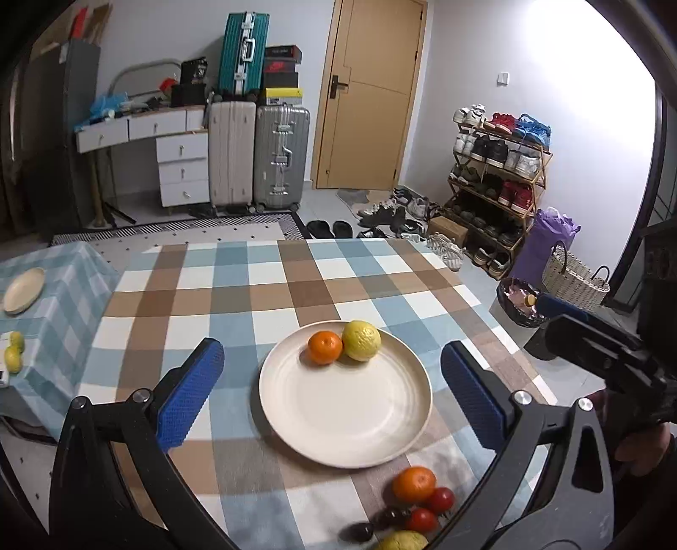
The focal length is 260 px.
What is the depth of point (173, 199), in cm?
148.3
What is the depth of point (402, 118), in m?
2.226
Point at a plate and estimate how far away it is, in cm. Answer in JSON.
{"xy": [346, 413], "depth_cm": 26.0}
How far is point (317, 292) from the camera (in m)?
0.441
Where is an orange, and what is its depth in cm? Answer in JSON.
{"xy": [325, 346], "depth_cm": 29.9}
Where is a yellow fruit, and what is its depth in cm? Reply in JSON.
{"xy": [360, 336], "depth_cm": 30.5}
